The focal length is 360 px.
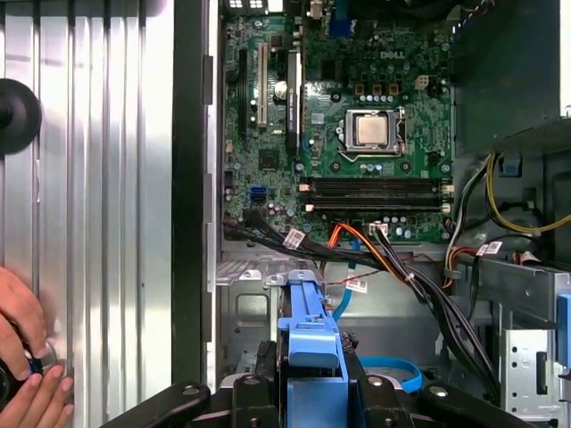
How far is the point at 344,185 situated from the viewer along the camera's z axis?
1.214ft

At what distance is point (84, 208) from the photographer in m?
0.40

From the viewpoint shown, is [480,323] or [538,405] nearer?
[538,405]

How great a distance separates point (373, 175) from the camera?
0.38 metres

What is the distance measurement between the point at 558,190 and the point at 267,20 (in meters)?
0.36

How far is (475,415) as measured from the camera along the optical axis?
0.10 meters

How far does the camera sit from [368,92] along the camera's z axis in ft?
1.24

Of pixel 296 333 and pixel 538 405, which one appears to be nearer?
pixel 296 333

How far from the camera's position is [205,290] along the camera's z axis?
224mm

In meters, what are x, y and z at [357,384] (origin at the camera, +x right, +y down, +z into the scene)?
(0.023, 0.053, 0.112)

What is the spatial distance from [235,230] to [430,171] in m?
0.22

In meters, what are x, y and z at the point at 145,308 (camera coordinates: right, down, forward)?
(-0.156, 0.101, 0.398)

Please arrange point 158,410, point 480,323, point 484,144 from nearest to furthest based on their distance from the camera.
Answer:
point 158,410 < point 484,144 < point 480,323

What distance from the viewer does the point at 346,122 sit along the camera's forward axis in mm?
373

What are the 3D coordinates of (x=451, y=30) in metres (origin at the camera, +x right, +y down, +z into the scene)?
(0.181, -0.203, 0.377)

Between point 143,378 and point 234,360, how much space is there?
0.11 meters

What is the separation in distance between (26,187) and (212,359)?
1.062 ft

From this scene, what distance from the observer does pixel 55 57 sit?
397 millimetres

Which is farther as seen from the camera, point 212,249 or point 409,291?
point 409,291

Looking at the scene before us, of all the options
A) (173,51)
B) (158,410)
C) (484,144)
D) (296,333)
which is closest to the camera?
(158,410)

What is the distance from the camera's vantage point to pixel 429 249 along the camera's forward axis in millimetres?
385

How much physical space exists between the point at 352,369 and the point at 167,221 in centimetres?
32.1

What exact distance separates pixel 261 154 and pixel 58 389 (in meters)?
0.34
